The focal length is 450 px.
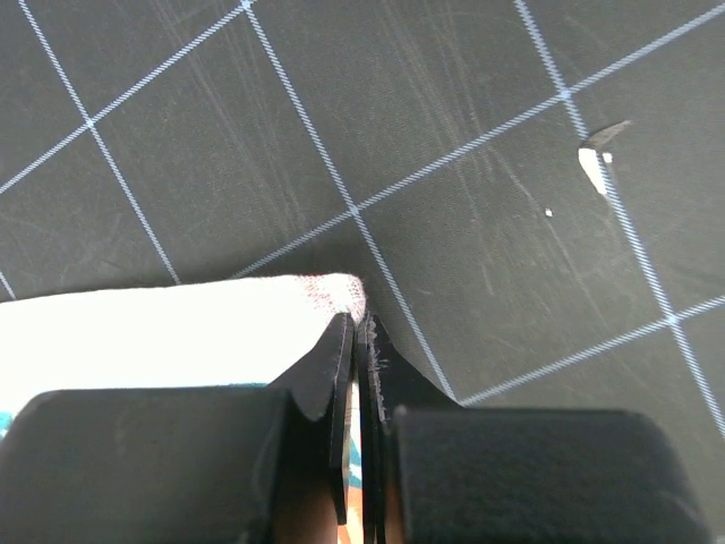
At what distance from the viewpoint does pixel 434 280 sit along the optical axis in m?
0.21

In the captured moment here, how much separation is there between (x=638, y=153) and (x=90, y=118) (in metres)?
0.27

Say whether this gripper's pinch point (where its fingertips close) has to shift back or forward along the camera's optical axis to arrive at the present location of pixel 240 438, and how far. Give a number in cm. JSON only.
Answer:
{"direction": "back", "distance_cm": 11.6}

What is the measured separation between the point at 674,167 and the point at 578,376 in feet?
0.33

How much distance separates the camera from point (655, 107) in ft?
0.59

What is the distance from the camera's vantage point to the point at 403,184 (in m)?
0.21

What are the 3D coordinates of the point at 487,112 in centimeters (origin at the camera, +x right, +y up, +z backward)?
(5.4, 6.9, -19.3)

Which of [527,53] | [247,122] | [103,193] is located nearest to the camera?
[527,53]

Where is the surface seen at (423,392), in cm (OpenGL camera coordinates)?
(1.1, -2.3, -8.5)

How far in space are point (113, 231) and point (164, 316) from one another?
0.05m

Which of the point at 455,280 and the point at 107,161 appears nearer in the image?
the point at 455,280

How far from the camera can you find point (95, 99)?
229 millimetres

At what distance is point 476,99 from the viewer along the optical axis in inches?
7.61

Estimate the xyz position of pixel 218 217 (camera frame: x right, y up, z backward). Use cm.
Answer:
(-7.5, 2.8, -22.7)

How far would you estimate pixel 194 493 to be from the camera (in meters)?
0.03

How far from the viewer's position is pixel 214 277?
234 mm

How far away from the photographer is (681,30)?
17.4 cm

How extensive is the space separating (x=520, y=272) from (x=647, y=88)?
91mm

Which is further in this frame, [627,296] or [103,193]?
[103,193]

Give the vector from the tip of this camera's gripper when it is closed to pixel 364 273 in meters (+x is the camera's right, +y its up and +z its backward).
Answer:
(0.003, 0.017, -0.068)

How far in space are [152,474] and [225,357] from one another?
0.22 m

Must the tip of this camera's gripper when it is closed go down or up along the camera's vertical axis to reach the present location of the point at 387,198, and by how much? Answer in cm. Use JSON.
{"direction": "up", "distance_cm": 5.2}

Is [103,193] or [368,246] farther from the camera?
[103,193]

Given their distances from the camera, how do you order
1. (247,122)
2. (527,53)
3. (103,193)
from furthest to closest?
(103,193)
(247,122)
(527,53)

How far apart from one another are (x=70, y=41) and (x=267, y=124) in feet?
0.38

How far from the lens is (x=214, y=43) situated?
8.33 inches

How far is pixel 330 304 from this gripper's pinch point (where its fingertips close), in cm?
5.4
